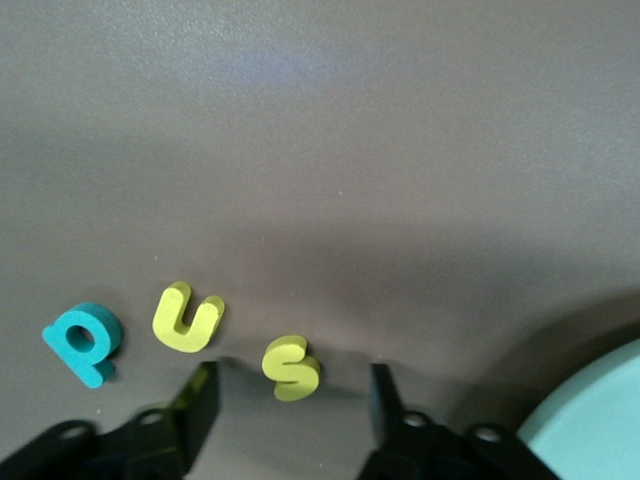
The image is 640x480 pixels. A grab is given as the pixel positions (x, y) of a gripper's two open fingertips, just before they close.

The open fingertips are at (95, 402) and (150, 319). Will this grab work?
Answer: No

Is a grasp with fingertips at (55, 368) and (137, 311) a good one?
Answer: Yes

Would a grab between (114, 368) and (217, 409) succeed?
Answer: No

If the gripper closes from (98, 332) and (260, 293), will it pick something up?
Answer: No

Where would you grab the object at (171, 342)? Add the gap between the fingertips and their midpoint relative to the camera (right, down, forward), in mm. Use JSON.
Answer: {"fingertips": [[135, 296], [244, 338]], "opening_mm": 46, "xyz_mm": [-53, 30, 154]}

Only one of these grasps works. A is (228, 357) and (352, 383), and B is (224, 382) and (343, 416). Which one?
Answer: A

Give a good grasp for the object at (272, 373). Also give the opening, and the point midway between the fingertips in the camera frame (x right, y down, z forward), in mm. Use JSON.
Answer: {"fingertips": [[245, 383], [338, 347]], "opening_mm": 42, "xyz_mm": [-13, 51, 157]}

